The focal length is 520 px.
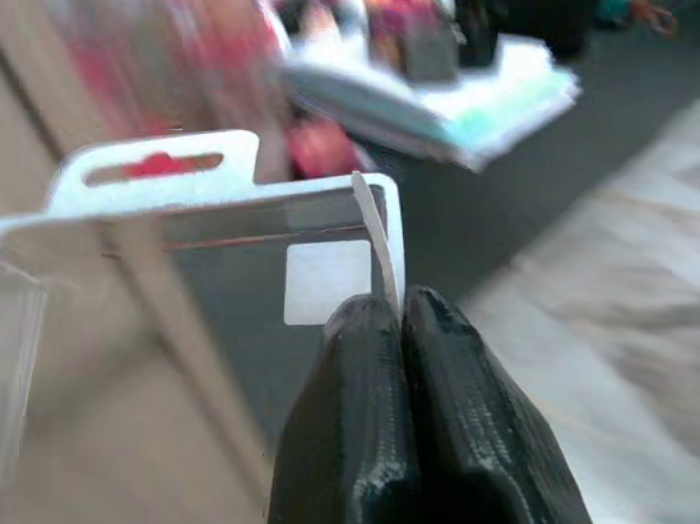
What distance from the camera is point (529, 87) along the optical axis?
0.607 meters

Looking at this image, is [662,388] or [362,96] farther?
[662,388]

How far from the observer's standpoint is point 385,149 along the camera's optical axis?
60.4 centimetres

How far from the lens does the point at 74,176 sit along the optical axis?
12.0 centimetres

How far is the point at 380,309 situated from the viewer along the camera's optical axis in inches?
3.05

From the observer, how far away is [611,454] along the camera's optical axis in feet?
2.842

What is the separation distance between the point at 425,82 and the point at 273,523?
0.580m

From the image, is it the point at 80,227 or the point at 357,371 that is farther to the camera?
the point at 80,227

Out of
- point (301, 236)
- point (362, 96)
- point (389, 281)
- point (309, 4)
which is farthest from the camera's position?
point (309, 4)

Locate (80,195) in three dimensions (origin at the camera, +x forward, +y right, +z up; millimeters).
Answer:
(116, -60, 15)

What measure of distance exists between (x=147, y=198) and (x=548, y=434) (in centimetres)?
9.4

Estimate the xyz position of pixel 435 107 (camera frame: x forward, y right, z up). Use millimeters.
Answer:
(559, 92, 166)

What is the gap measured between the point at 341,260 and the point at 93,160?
0.065m

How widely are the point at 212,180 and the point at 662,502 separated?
957 millimetres

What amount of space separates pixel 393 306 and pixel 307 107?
0.645 metres

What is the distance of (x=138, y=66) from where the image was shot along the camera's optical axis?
0.431 m

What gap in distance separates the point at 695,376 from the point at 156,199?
3.632 feet

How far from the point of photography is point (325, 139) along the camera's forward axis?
1.890 feet

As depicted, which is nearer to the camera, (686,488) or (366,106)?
(366,106)

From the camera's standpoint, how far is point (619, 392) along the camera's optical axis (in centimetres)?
94.8

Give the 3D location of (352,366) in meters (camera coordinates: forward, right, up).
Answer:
(0.064, 0.000, -0.013)

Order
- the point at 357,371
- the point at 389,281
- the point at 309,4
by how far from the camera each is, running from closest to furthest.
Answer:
the point at 357,371 < the point at 389,281 < the point at 309,4

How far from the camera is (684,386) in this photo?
3.091ft
